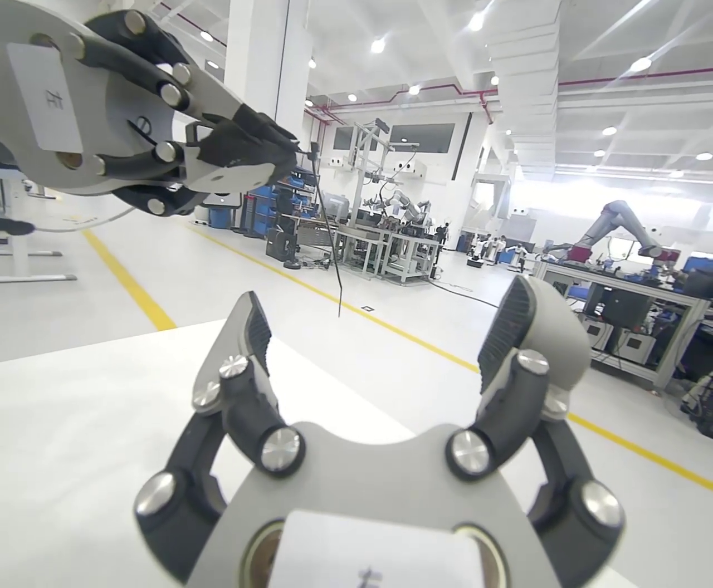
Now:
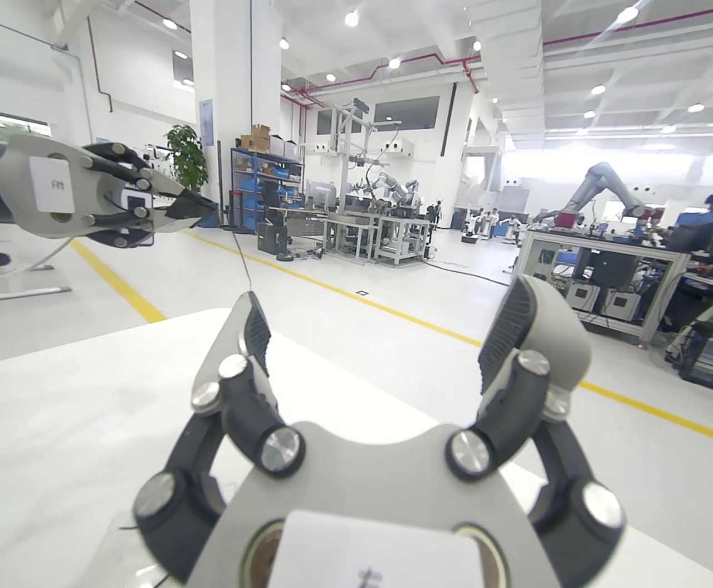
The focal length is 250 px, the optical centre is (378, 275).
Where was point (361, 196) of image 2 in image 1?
[372, 211]
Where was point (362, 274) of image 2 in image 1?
[368, 289]
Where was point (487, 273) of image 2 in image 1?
[491, 299]
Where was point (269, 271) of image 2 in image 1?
[275, 277]
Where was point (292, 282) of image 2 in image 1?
[297, 291]
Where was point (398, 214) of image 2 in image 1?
[408, 232]
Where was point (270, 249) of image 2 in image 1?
[278, 256]
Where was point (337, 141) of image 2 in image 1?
[355, 157]
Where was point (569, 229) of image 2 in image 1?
[582, 264]
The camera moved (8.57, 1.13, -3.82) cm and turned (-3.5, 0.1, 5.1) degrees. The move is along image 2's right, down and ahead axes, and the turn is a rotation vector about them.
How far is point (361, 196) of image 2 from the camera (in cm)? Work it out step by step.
Same point in image 1: (372, 211)
Lens distortion: small
Without the rotation = (372, 211) rotated by (3.5, -0.1, -5.1) degrees = (365, 195)
Shift in x = 365 - 361 = 4 px, too small to triangulate
Estimated depth: about 481.9 cm
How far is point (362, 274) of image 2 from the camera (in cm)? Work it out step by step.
Same point in image 1: (368, 289)
Lens distortion: small
Without the rotation = (368, 289) rotated by (3.5, -0.1, -5.1) degrees = (368, 275)
Shift in x = 368 - 362 = 6 px, too small to triangulate
Estimated depth: about 357.6 cm
